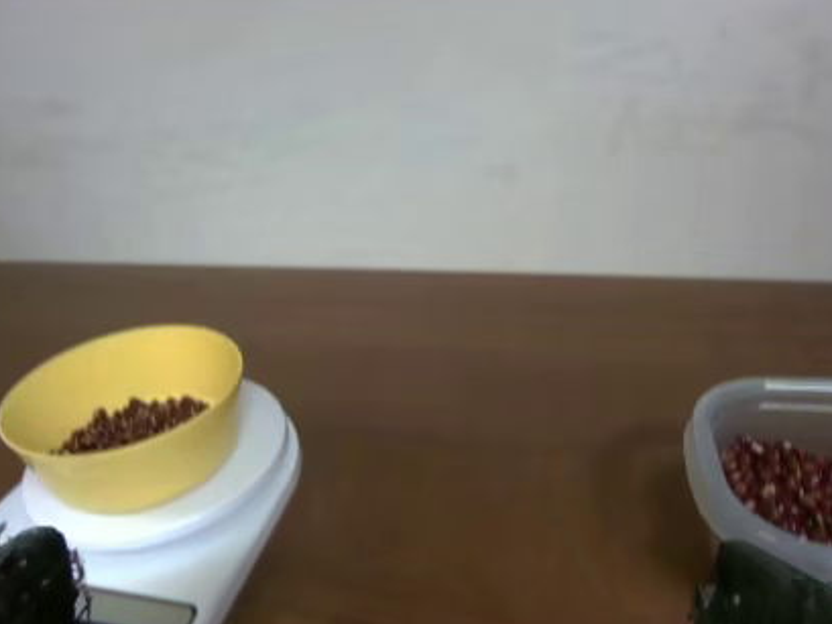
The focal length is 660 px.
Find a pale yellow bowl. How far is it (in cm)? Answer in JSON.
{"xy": [163, 360], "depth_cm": 38.8}
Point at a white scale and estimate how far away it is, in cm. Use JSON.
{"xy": [167, 557], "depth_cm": 30.9}
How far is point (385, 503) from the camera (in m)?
0.365
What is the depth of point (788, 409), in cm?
30.3
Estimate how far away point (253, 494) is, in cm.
33.5
